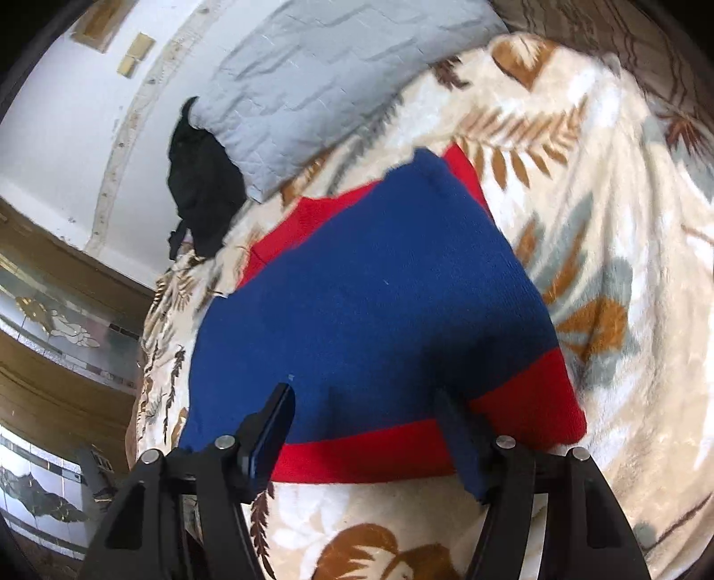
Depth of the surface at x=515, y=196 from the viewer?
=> 158 mm
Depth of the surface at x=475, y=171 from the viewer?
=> 192 mm
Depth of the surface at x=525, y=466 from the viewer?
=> 60 mm
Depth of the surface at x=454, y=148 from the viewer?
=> 192 mm
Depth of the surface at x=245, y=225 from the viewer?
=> 488 mm
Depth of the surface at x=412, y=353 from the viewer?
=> 139 mm
